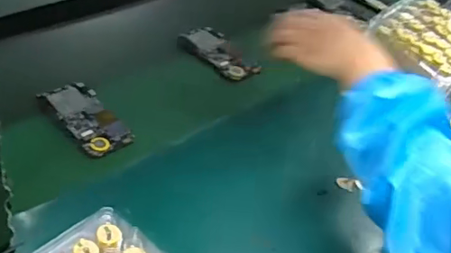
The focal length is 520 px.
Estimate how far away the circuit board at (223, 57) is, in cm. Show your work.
Edges: (188, 31), (252, 76)
Real span ≈ 11.7 cm
Span in the image = √((252 − 188)² + (76 − 31)²) = 78 px
Distance from the camera = focal length × real span / span in the image = 520 × 11.7 / 78 = 78.0 cm
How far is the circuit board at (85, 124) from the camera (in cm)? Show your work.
Edges: (58, 88), (113, 151)
Real span ≈ 10.5 cm
Span in the image = √((113 − 58)² + (151 − 88)²) = 84 px
Distance from the camera = focal length × real span / span in the image = 520 × 10.5 / 84 = 65.0 cm
